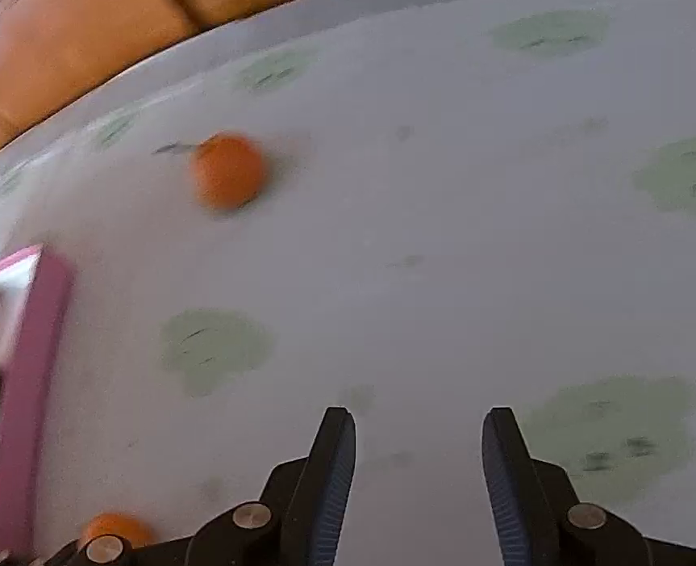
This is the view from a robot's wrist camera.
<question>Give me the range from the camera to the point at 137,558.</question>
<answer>7.0 cm</answer>
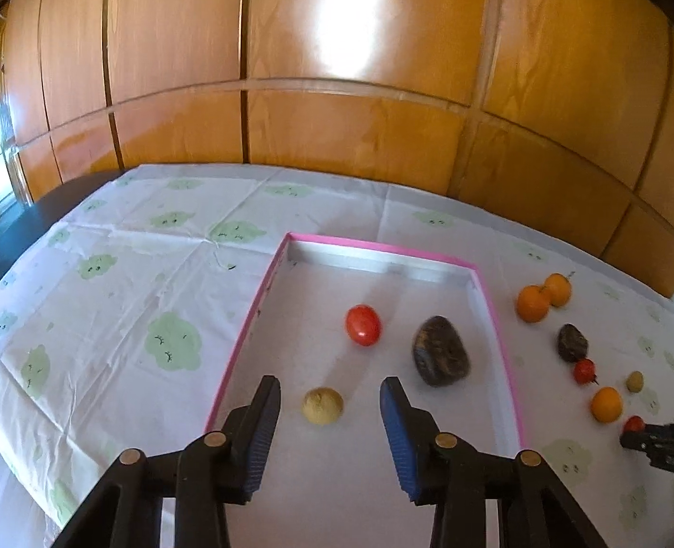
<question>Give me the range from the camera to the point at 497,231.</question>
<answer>39.7 cm</answer>
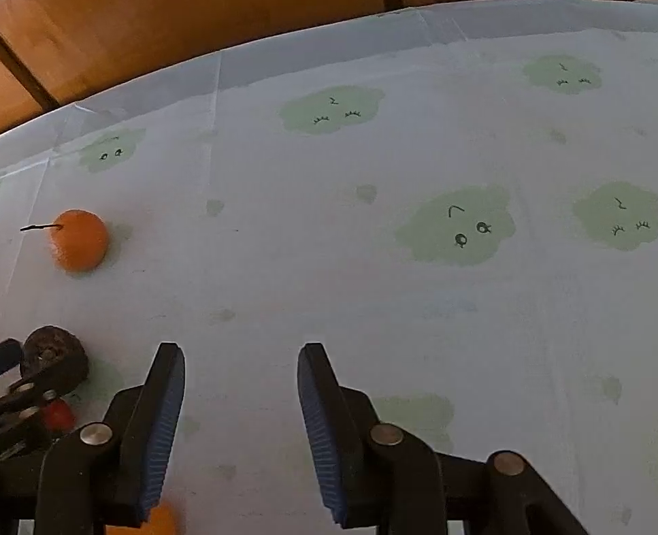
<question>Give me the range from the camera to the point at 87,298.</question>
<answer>23.4 cm</answer>
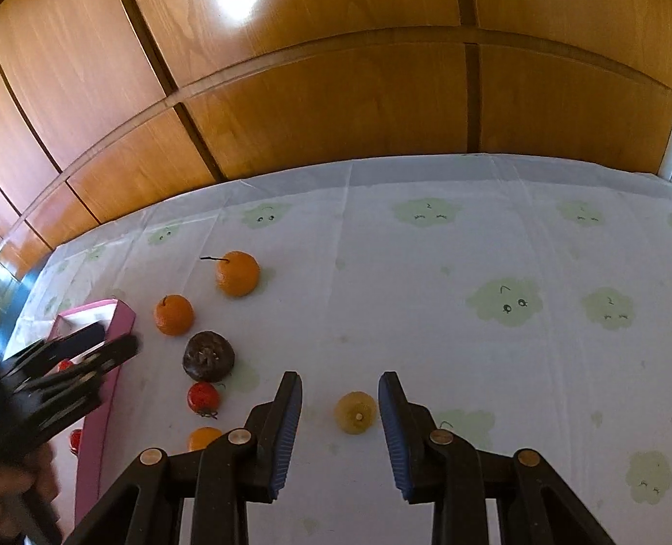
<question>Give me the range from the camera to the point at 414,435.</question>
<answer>7.3 cm</answer>
